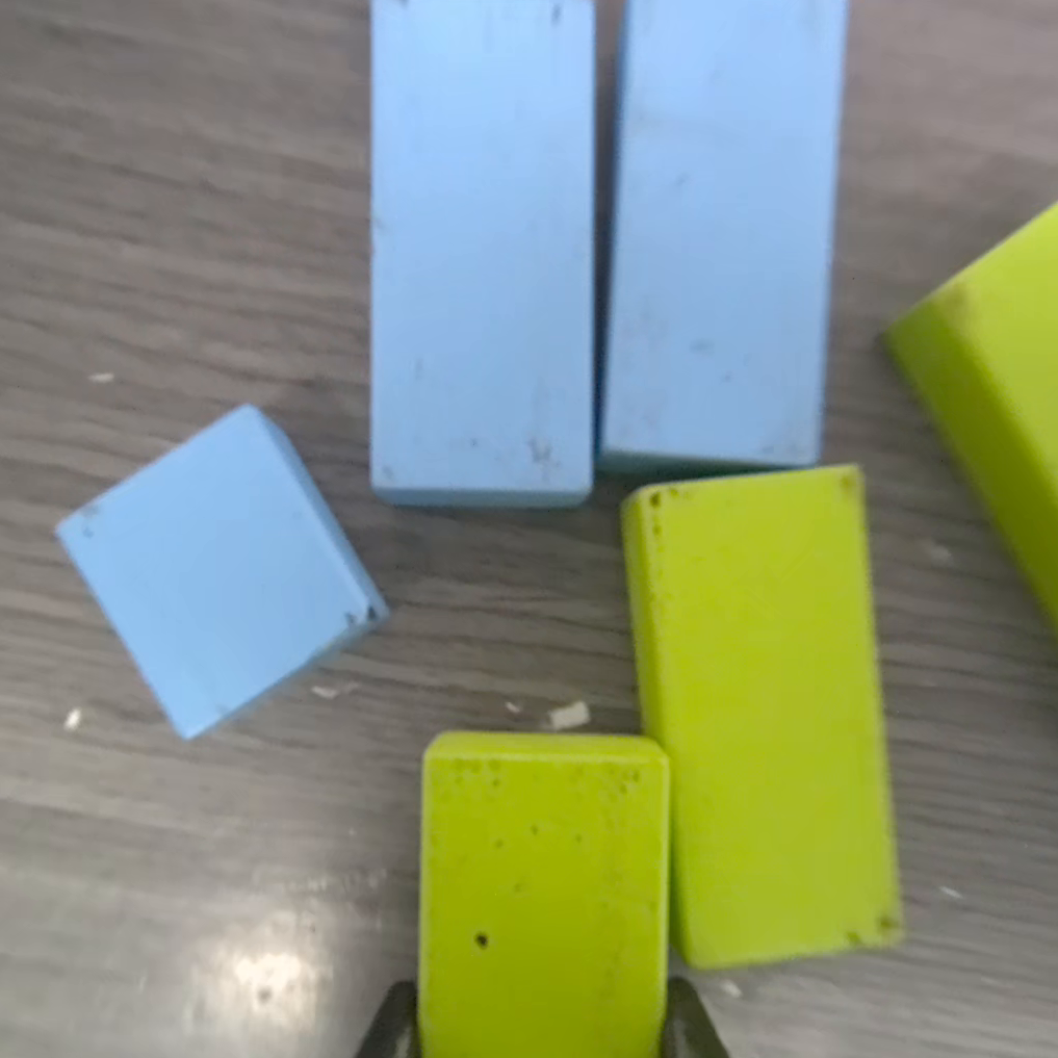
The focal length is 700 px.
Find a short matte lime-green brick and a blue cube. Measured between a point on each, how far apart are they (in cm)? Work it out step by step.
Short matte lime-green brick: at (543, 811), depth ≈ 7.9 cm
Blue cube: at (210, 551), depth ≈ 8.8 cm
Offset across the image ≈ 5.0 cm
Depth offset = 8.8 − 7.9 = 0.9 cm
Total distance = √(offset across the image² + depth offset²) = √(5.0² + 0.9²) = 5.1 cm
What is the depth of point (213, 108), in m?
0.101
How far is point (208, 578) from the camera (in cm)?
8.8
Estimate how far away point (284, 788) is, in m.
0.103
